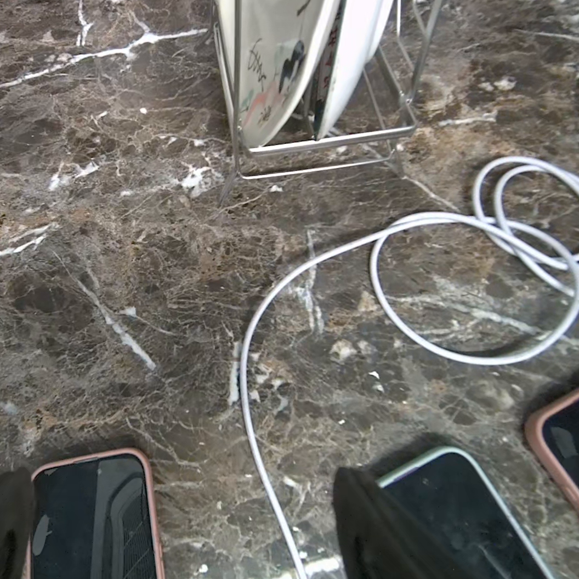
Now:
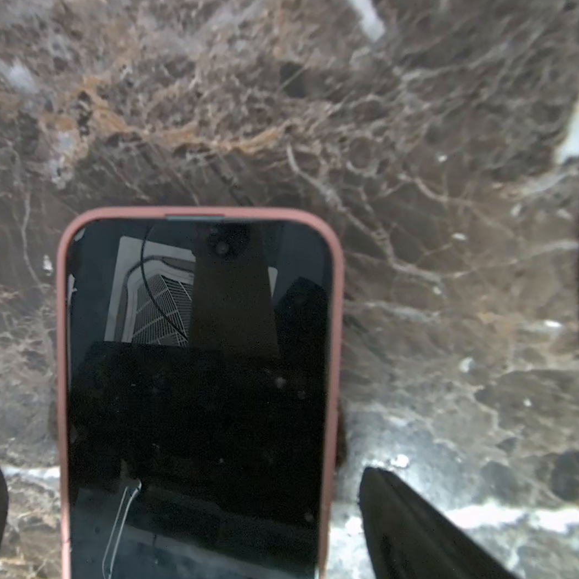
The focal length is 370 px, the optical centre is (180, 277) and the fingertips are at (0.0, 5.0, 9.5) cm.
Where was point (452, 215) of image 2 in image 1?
[197, 434]
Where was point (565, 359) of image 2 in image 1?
[258, 492]
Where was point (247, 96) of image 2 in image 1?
[107, 399]
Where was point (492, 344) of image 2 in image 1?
[227, 491]
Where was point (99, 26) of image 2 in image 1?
[44, 380]
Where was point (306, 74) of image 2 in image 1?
[129, 386]
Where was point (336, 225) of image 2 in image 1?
[150, 449]
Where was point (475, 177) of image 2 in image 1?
[201, 416]
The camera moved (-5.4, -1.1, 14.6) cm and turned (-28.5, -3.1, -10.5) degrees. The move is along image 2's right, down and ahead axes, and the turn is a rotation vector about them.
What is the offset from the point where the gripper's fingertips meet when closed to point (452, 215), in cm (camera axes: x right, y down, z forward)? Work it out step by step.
In image 1: (197, 434)
Lens distortion: small
Corrected for the turn = (197, 434) rotated by (28.5, 3.1, 10.5) degrees = (205, 245)
Shift in x = 205 − 452 = -247 px
Pixels from centre = 205 − 180 = 25 px
Depth = (focal length × move right − pixels from centre × move ahead) / shift = (370 × (-5.4) − 25 × 14.6) / (-247) = (-1998 − 365) / (-247) = -2363 / (-247) = 9.6 cm
Right of the camera = (x − centre x) × depth / focal length = (452 − 180) × 9.6 / 370 = 7.1 cm
Down from the camera = (y − centre y) × depth / focal length = (215 − 277) × 9.6 / 370 = -1.6 cm
From the fingertips = (right, down, depth) − fingertips = (7.1, -1.6, 9.6) − (0.0, 5.0, 9.5) = (7.1, -6.6, 0.1) cm
Between the fingers? no
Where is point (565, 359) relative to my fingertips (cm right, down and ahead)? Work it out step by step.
In image 1: (258, 492)
Lens distortion: small
Corrected for the turn = (258, 492) rotated by (28.5, 3.1, 10.5) degrees = (247, 300)
Shift in x = 247 − 565 = -318 px
Pixels from centre = 247 − 180 = 67 px
Depth = (focal length × move right − pixels from centre × move ahead) / shift = (370 × (-5.4) − 67 × 14.6) / (-318) = (-1998 − 978.2) / (-318) = -2976.2 / (-318) = 9.4 cm
Right of the camera = (x − centre x) × depth / focal length = (565 − 180) × 9.4 / 370 = 9.8 cm
Down from the camera = (y − centre y) × depth / focal length = (359 − 277) × 9.4 / 370 = 2.1 cm
From the fingertips = (right, down, depth) − fingertips = (9.8, 2.1, 9.4) − (0.0, 5.0, 9.5) = (9.8, -2.9, -0.1) cm
Between the fingers? no
